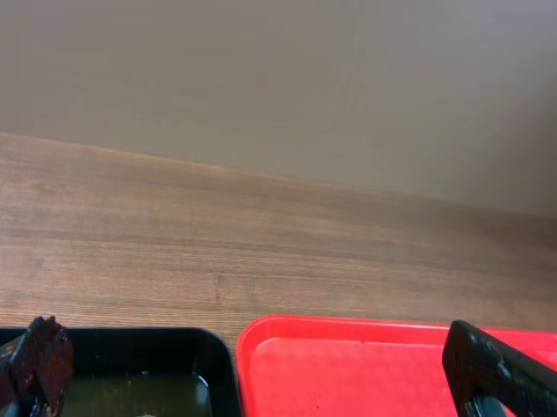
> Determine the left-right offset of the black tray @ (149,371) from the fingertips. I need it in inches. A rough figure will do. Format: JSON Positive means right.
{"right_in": -3}
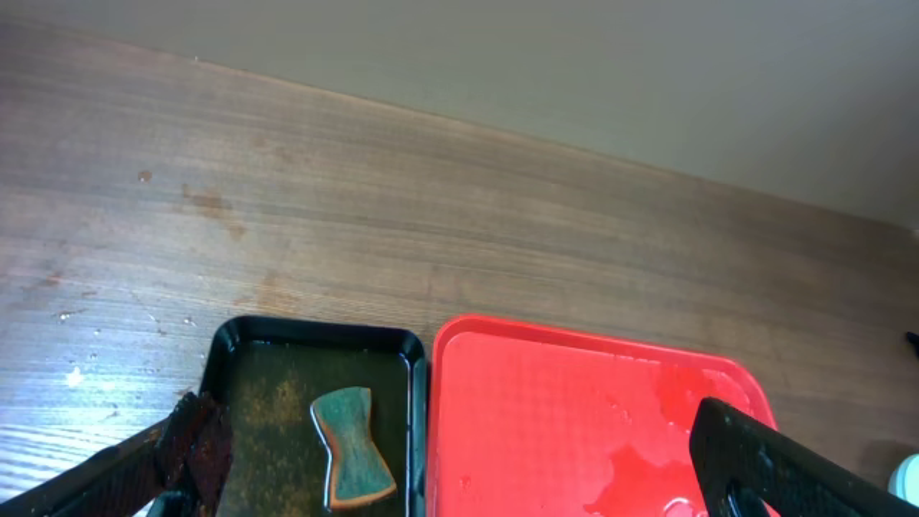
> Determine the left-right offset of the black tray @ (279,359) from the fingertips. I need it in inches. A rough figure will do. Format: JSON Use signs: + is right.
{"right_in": -7}
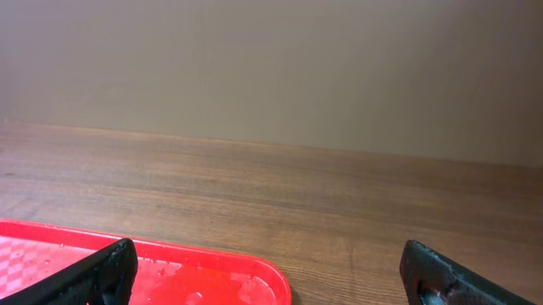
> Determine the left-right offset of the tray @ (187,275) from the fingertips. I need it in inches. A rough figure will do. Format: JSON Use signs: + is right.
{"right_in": -4}
